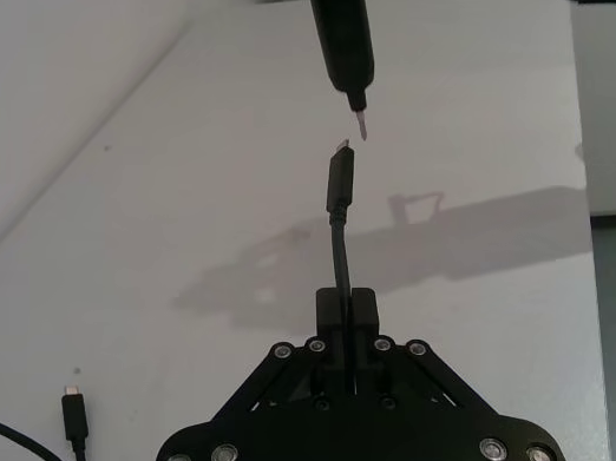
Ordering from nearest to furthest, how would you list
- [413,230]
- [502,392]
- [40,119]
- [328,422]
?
[328,422] → [502,392] → [413,230] → [40,119]

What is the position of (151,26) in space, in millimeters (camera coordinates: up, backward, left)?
(262, -604, 200)

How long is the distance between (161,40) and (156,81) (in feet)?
0.330

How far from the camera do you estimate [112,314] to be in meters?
0.308

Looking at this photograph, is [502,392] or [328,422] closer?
[328,422]

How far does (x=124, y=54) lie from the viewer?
562 mm

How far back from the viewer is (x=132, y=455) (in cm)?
23.9

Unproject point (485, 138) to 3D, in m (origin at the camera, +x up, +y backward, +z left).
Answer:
(0.073, -0.362, -0.141)

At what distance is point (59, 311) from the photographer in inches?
12.45

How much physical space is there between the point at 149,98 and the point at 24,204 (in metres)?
0.175

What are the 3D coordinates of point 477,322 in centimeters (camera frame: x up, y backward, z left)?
(-5.1, -25.0, -9.3)

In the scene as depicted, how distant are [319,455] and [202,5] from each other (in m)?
0.743

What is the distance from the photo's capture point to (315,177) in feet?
1.253

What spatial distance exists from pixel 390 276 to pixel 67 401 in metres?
0.192

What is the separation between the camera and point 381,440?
0.333 ft

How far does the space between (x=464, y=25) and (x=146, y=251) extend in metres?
0.418

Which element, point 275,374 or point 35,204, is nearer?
point 275,374

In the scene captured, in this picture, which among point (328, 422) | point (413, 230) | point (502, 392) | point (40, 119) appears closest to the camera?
point (328, 422)

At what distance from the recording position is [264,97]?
1.618ft

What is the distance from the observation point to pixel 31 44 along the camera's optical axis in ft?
1.461

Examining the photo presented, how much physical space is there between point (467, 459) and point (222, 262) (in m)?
0.251

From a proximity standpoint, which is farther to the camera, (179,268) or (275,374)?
(179,268)

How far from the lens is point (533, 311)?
24.6 centimetres
